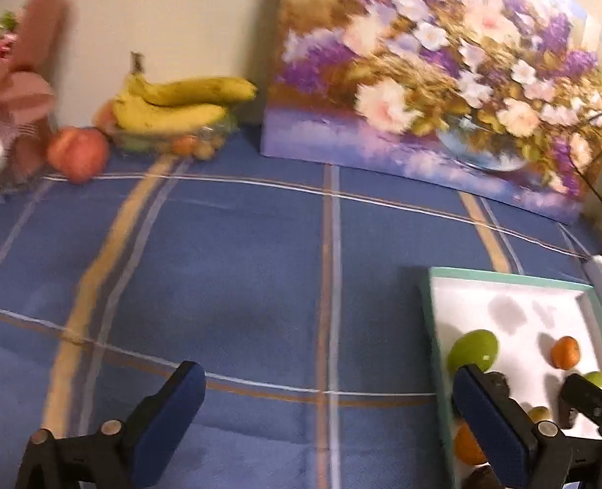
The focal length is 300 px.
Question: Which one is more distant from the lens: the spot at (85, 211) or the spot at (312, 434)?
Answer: the spot at (85, 211)

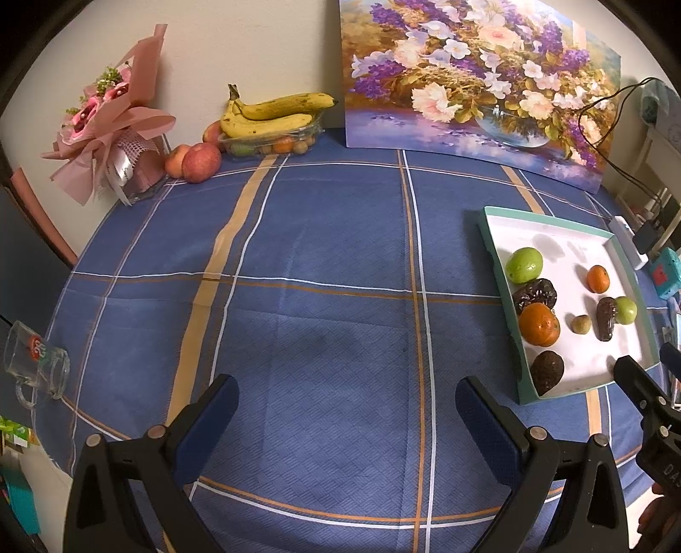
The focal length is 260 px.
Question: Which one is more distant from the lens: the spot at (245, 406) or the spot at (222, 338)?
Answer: the spot at (222, 338)

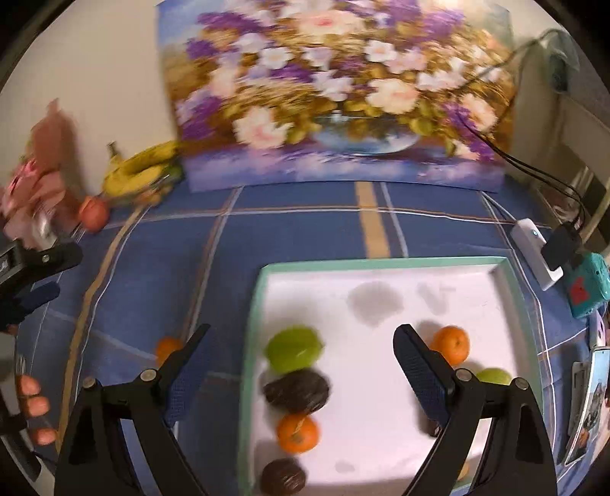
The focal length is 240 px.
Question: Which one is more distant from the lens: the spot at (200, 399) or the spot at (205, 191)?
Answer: the spot at (205, 191)

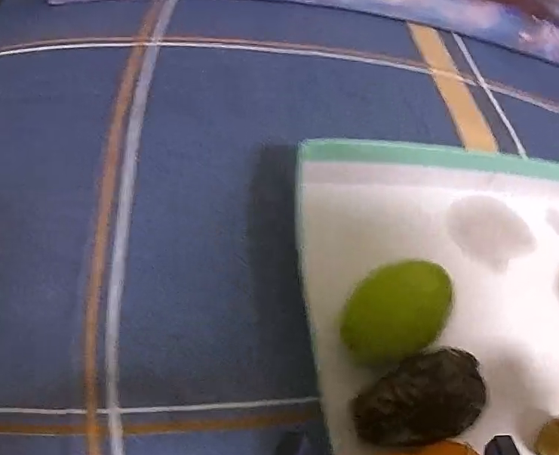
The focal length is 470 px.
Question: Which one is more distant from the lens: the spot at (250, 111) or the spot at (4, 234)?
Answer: the spot at (250, 111)

